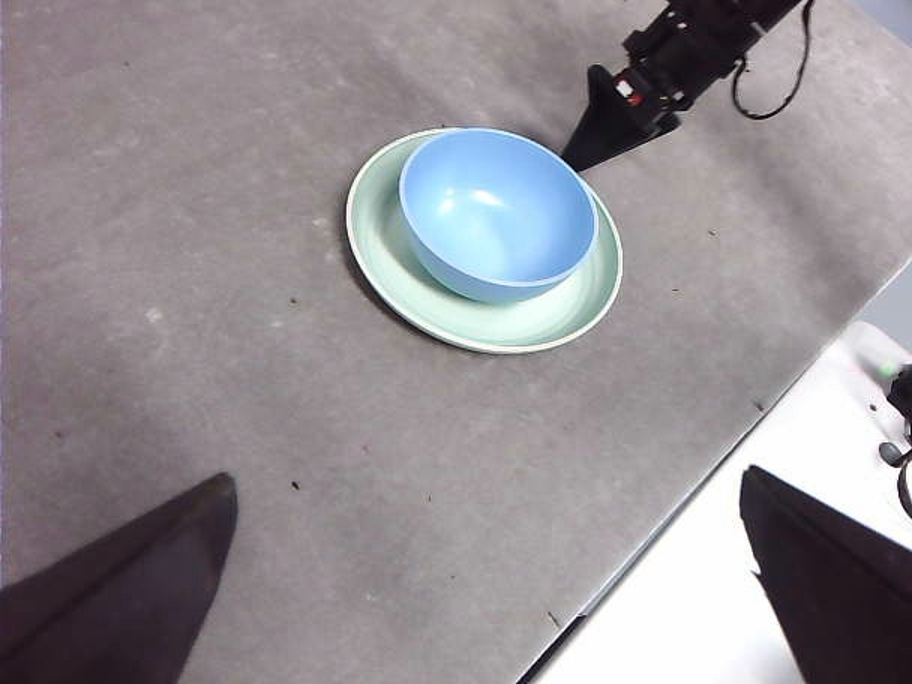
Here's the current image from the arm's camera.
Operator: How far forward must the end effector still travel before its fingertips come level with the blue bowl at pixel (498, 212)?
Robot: Looks like 16.1 inches.
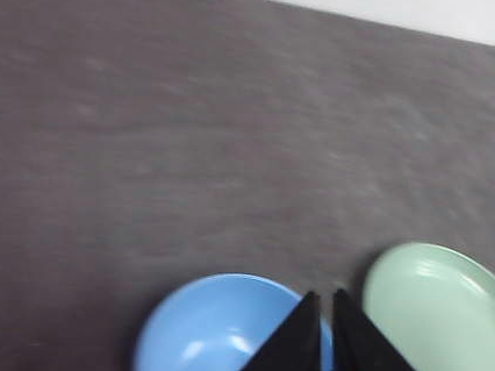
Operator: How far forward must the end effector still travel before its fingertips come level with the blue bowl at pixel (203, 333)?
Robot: Looks like 8.3 inches.
